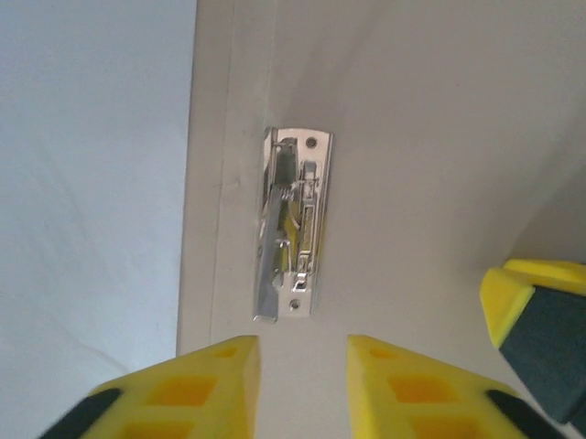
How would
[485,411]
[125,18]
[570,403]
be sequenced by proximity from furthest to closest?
[125,18] > [570,403] > [485,411]

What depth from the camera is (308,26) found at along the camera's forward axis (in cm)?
18.1

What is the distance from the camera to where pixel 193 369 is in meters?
0.071

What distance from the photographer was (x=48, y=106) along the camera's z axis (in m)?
0.176

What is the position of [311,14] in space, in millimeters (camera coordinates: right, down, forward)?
(7, -104, 180)

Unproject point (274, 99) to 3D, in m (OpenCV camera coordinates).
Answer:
(-0.012, -0.062, 0.184)

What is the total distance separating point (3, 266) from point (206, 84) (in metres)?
0.142

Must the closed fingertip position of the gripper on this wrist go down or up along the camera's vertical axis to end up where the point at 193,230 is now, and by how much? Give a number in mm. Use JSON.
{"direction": "up", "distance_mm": 30}

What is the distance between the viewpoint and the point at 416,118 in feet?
0.626

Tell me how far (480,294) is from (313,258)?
0.090 metres

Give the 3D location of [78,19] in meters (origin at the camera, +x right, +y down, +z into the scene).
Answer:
(-0.106, -0.097, 0.172)

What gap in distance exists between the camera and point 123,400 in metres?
0.060

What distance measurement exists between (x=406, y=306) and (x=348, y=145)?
97 mm

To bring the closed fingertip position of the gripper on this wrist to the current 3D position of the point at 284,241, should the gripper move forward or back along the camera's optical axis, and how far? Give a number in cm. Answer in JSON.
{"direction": "forward", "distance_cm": 9.8}

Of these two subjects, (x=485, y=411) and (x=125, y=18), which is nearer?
(x=485, y=411)

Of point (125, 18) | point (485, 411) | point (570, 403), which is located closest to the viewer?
point (485, 411)

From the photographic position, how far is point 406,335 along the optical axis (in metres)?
0.208

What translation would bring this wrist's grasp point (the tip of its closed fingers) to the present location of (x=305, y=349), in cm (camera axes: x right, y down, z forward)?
(0.3, 3.9, 11.1)

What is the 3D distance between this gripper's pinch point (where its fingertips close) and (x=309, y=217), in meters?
0.106

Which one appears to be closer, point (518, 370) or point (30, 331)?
point (518, 370)

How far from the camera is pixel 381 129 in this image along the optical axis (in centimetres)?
19.0

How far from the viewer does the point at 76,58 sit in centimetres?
17.5

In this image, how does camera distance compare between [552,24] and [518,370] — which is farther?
[552,24]

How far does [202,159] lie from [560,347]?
0.589 feet

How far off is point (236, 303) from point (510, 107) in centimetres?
18.4

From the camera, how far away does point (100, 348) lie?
19.5 centimetres

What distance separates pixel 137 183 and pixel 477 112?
18.4 cm
